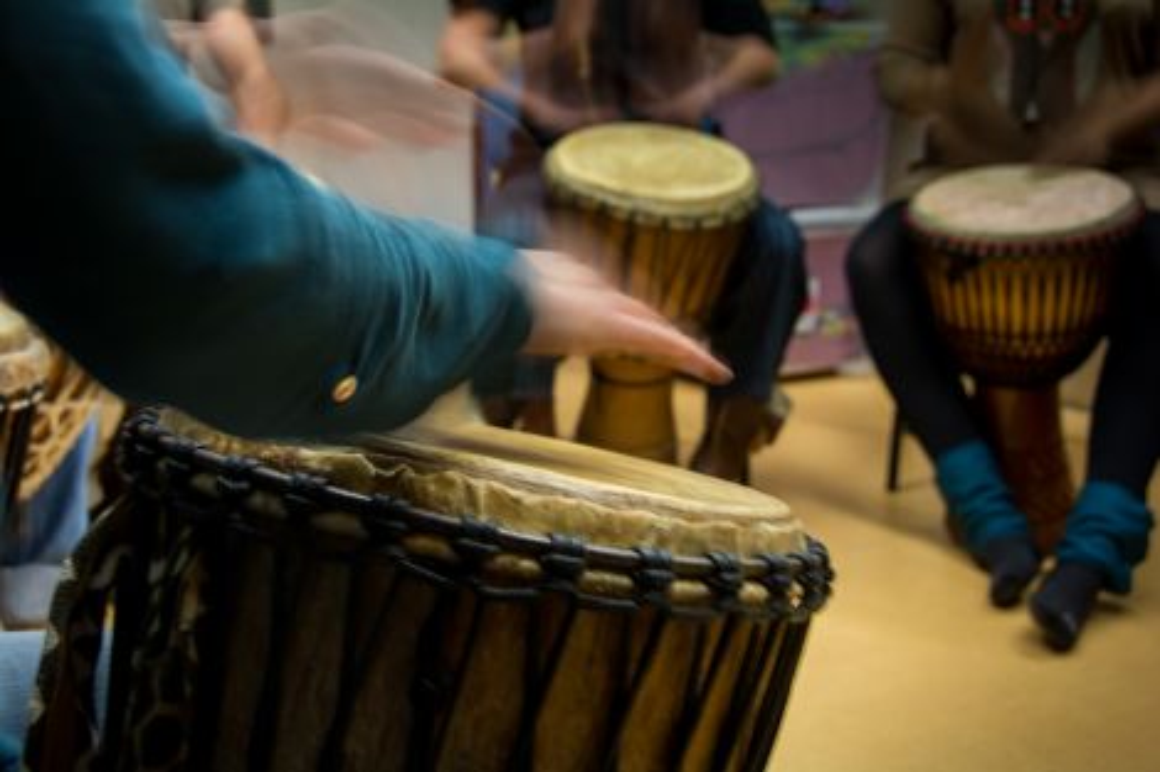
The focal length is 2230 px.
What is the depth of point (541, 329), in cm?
192.8
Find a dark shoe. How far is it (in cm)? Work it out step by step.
Pixel: (734, 437)
Edges: (704, 472), (763, 403)
Apparent size = √((763 − 704)² + (472 − 403)²) = 91 px
Physical size ≈ 14.9 cm
Distance = focal length × physical size / apparent size = 2230 × 14.9 / 91 = 365.1 cm
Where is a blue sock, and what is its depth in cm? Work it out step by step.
Pixel: (978, 496)
Edges: (953, 447), (1000, 536)
Apparent size = √((1000 − 953)² + (536 − 447)²) = 101 px
Physical size ≈ 15.1 cm
Distance = focal length × physical size / apparent size = 2230 × 15.1 / 101 = 333.4 cm
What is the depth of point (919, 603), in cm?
323.8
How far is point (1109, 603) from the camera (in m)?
3.218
